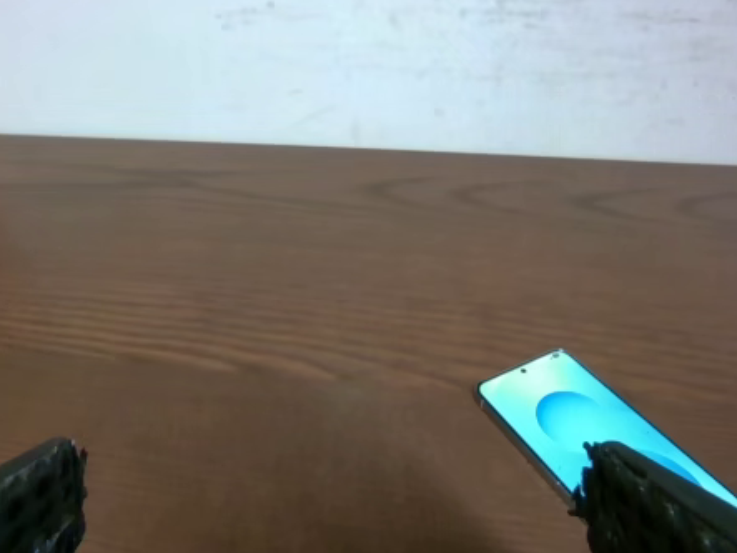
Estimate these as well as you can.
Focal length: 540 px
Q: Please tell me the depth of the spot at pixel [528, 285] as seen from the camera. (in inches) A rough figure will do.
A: 16 in
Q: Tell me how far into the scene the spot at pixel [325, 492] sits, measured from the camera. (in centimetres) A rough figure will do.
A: 26 cm
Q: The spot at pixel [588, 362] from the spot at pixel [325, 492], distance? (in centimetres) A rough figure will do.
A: 18 cm
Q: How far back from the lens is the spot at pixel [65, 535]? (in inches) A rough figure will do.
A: 4 in
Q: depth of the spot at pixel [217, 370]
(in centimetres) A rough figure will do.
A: 33 cm
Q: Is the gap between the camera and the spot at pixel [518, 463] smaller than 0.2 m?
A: no
